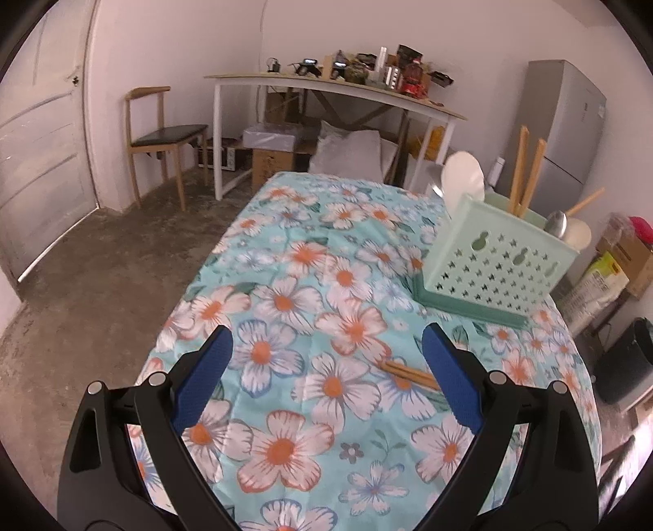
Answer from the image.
Tell me if the wooden chair @ [163, 139] is beyond 0.5 m from the camera. Reply YES or NO.
=> YES
Tell me if the floral tablecloth @ [294, 286] is beyond 0.31 m from the camera. Reply YES or NO.
=> NO
Tell me if the white desk @ [327, 88] is beyond 2 m from the camera. Reply YES or NO.
=> NO
Tell me if the mint-green perforated utensil caddy @ [493, 266] is beyond 0.56 m from the camera. Reply YES or NO.
=> NO
